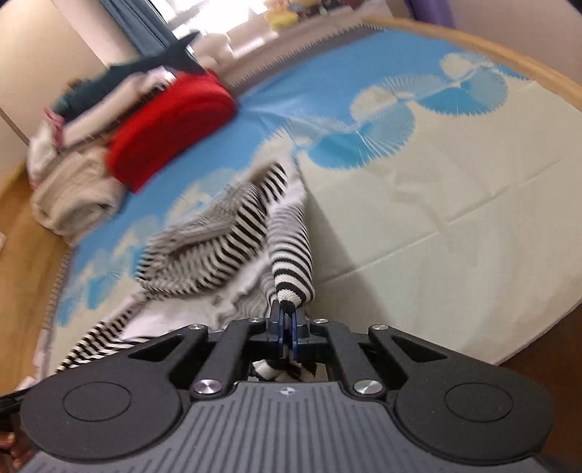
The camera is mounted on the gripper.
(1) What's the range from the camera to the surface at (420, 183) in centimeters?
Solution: 40.9cm
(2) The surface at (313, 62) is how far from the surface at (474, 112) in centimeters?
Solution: 81.1cm
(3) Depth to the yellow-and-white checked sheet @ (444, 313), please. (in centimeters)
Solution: yellow-and-white checked sheet not visible
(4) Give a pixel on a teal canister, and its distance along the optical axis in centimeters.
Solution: no teal canister in view
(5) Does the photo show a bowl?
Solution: no
